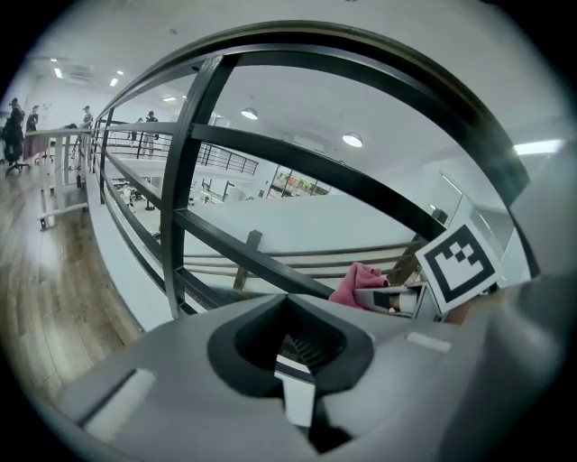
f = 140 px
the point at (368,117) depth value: 8.6 feet
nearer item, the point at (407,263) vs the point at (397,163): the point at (407,263)
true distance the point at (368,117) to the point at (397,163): 4.7 feet
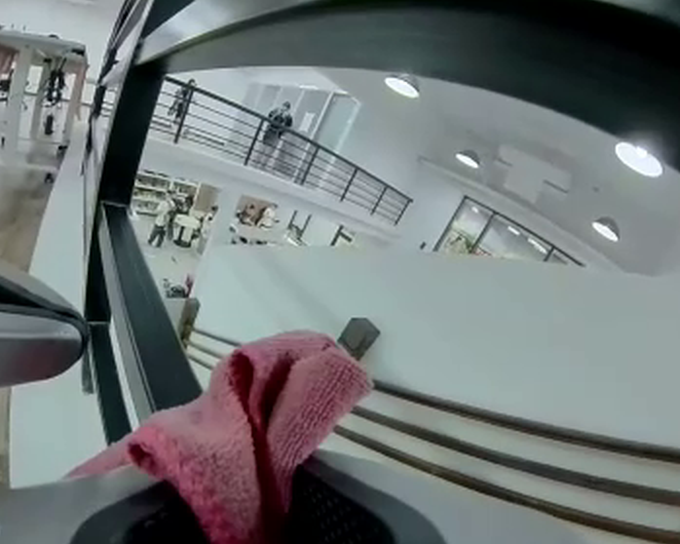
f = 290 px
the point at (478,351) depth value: 4.2 feet
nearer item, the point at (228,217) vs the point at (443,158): the point at (228,217)
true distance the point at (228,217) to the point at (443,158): 16.5 feet
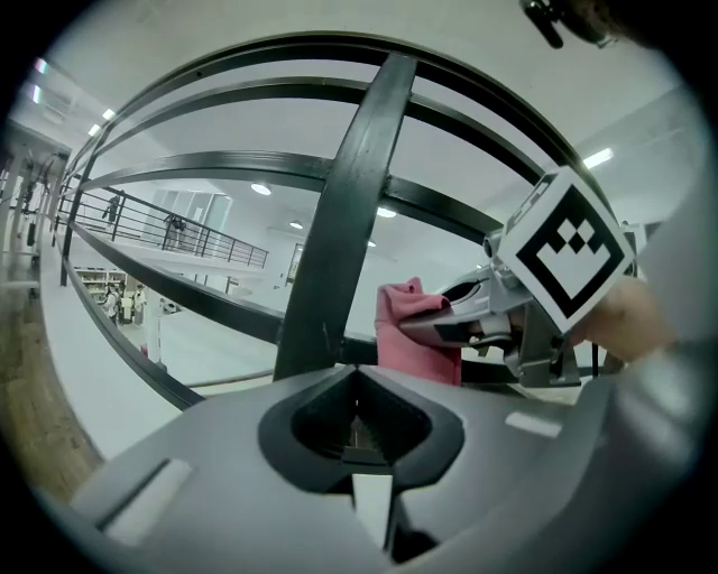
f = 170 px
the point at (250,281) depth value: 22.1 feet
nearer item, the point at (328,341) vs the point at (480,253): the point at (328,341)
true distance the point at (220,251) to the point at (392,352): 18.7 feet
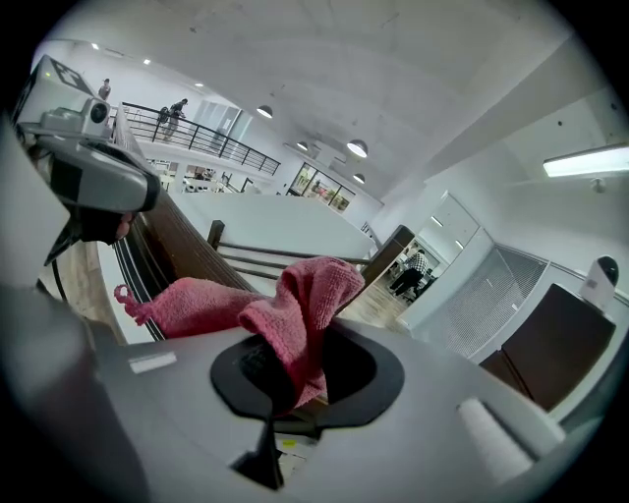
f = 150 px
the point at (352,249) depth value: 4.6 feet
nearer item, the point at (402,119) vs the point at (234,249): the point at (234,249)
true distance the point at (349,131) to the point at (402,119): 6.5 feet
